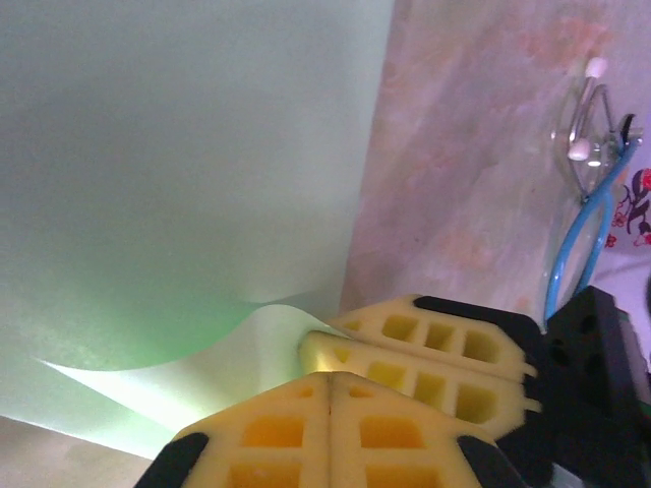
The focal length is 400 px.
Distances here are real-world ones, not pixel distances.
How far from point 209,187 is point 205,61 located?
2.7 centimetres

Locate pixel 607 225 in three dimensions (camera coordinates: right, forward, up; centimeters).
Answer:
(32.1, 45.0, 2.1)

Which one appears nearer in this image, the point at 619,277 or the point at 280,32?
the point at 280,32

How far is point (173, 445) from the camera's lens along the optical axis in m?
0.061

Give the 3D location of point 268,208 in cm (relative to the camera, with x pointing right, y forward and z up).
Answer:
(-1.5, 10.7, 0.9)

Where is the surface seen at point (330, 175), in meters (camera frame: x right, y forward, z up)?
(0.001, 0.120, 0.021)

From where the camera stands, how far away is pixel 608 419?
9.9 centimetres

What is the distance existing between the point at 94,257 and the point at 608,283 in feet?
2.241

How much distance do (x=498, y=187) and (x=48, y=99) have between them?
20.5 centimetres

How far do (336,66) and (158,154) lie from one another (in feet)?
0.183

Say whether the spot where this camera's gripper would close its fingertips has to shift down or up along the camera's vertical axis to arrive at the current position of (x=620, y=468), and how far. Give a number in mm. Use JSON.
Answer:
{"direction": "down", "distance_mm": 22}

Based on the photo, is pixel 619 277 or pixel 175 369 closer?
pixel 175 369

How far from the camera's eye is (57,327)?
0.078 meters

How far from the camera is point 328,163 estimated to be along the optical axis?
11.8cm

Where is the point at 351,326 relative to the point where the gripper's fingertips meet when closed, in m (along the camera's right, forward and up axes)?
(0.007, 0.033, 0.003)

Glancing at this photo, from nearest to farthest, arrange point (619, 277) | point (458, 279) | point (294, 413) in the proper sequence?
point (294, 413) → point (458, 279) → point (619, 277)

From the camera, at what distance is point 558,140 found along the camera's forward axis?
0.267 meters

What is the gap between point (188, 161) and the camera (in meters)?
0.087

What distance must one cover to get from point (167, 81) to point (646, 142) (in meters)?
0.635

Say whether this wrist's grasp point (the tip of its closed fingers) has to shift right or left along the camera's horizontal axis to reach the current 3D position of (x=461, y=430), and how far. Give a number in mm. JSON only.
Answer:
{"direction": "right", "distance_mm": 21}

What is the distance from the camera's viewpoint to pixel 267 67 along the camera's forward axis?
0.095 m

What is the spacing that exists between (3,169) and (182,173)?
0.031m

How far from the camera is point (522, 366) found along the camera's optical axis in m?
0.110

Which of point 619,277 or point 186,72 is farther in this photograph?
point 619,277

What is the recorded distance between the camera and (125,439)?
96mm

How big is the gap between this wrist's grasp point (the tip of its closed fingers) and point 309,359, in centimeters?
2.7

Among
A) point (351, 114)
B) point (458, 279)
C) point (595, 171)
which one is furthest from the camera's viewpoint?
point (595, 171)
